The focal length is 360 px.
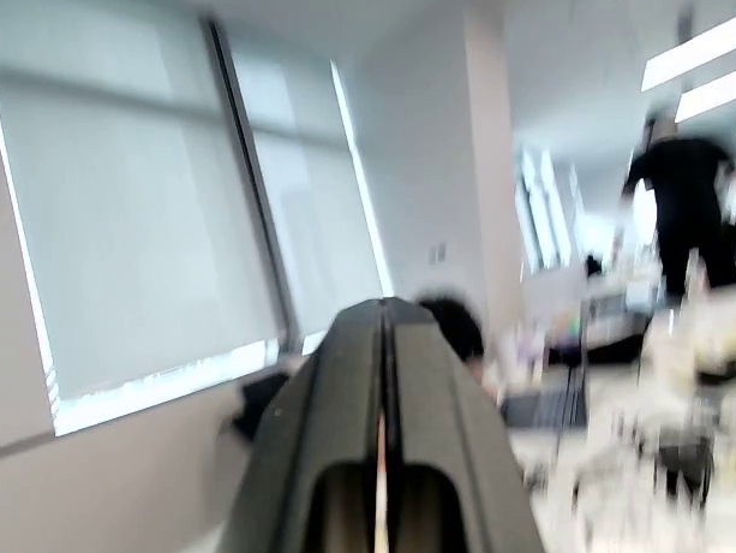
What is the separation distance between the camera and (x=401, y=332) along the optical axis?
7.5 centimetres

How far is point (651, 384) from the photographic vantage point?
0.91 meters

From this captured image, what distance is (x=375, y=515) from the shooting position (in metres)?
0.06

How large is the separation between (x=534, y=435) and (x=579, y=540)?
39.9 centimetres

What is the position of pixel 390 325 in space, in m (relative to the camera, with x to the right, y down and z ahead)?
(0.005, 0.011, 0.078)

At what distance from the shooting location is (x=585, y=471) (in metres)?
0.62

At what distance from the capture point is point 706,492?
1.637 feet

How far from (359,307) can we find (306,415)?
31mm

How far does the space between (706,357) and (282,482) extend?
118.8 centimetres

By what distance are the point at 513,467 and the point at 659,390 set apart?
1081 mm

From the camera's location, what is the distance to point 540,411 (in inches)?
35.30

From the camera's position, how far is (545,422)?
0.83 meters

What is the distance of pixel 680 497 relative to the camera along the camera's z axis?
1.644 ft

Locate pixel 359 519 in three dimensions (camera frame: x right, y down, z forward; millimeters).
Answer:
(-1, 40, 59)

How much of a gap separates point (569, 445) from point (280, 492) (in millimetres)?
849

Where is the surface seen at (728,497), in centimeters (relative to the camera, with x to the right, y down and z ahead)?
(50.3, 30.7, 47.5)

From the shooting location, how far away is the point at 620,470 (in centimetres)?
59.0
